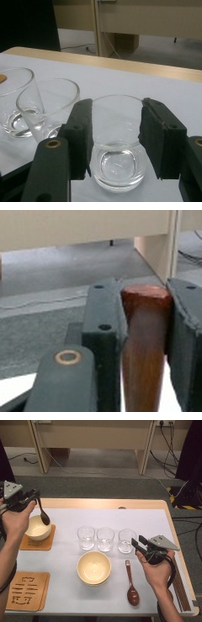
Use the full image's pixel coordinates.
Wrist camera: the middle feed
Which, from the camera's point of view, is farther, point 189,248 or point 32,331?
point 189,248

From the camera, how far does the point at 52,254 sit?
2.263 meters

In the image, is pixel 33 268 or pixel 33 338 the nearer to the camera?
pixel 33 338

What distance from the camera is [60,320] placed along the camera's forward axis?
5.414ft

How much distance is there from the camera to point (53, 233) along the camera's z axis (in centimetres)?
155.4

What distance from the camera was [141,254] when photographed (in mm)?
2215

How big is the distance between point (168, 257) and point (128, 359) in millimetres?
1769

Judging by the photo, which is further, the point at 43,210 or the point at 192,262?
the point at 192,262

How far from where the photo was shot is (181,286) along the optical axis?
0.335 ft

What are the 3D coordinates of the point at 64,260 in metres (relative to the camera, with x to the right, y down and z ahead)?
(-0.246, -0.342, 2.190)

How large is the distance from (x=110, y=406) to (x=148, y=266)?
2.062m

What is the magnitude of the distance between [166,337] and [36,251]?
2306mm

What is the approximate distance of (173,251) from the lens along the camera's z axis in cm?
177.2

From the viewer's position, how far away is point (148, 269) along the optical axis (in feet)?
6.755

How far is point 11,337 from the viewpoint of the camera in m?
1.549

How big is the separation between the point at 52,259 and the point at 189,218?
96.6 cm

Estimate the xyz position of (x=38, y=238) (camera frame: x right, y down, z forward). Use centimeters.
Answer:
(-29.7, -35.1, 155.1)

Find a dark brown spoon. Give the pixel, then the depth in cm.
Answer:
(143,351), 9.4 cm
